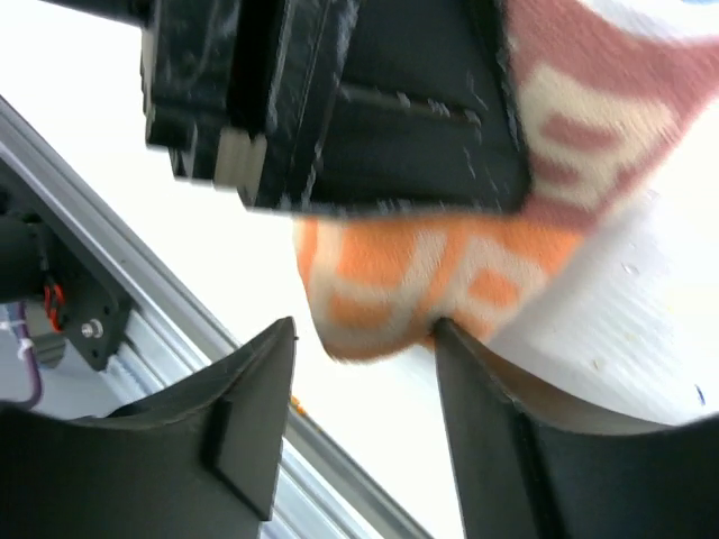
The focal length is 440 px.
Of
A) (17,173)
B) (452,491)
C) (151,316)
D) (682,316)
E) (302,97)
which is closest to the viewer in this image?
(302,97)

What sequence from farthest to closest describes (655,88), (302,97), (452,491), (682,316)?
(452,491) → (682,316) → (655,88) → (302,97)

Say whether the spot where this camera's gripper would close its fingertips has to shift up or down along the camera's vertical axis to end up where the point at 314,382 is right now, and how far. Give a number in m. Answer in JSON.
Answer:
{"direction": "down", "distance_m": 0.037}

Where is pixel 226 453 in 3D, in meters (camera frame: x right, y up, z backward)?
(-0.026, -0.032, -0.080)

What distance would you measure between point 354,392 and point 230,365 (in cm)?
12.3

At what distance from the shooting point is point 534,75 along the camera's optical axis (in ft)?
0.361

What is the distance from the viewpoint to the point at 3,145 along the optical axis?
1.127ft

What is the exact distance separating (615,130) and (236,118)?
10.0 centimetres

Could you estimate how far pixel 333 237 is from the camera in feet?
0.392

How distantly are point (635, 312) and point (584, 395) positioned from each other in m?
0.036

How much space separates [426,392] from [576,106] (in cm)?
12.9

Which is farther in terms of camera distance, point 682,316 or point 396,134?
point 682,316

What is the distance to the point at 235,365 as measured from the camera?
0.100m

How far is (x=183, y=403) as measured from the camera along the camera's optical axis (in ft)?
0.253

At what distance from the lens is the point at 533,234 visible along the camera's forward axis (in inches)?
5.04

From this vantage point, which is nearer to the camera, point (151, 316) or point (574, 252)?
point (574, 252)

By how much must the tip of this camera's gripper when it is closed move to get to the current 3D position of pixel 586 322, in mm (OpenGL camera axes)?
(80, 1, -8)

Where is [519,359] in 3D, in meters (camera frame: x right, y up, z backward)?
(0.059, -0.032, -0.172)

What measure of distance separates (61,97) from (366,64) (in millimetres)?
311

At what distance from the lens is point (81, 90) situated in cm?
28.6

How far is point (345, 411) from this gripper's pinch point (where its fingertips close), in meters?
0.088

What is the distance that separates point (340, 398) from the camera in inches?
8.68

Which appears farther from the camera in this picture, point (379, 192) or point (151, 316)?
point (151, 316)

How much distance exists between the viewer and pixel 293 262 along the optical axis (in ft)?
0.724

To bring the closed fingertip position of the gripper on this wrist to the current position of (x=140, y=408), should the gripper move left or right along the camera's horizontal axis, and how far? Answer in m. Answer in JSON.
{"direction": "left", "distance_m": 0.038}

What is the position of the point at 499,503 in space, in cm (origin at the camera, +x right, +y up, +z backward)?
(2.4, -4.2, -8.0)

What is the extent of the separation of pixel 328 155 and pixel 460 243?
0.169 ft
